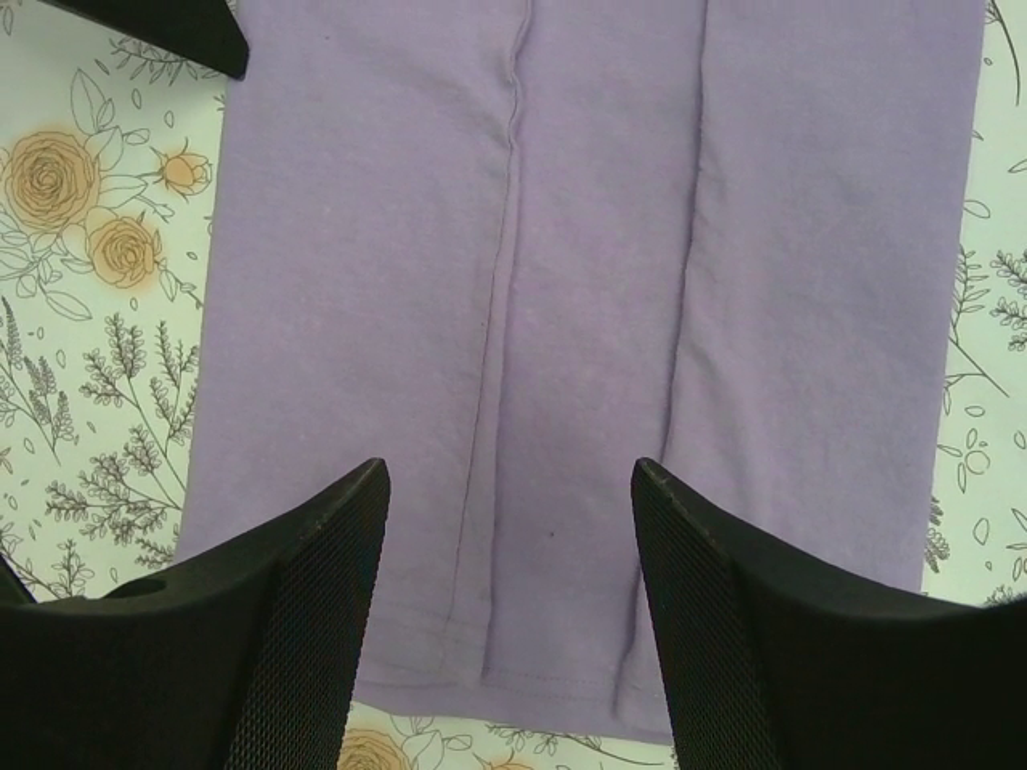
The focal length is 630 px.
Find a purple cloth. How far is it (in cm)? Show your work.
Position in the image: (539, 244)
Edge pixels: (207, 305), (939, 384)
Size in pixels = √((939 − 207)² + (384 − 305)²) = 736 px
Real size ≈ 26.7 cm
Depth = focal length × real size ÷ size in pixels = 630 × 26.7 ÷ 736 = 22.9 cm
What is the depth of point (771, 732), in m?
0.07
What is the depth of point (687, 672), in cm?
10.2
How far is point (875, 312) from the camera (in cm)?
21.8
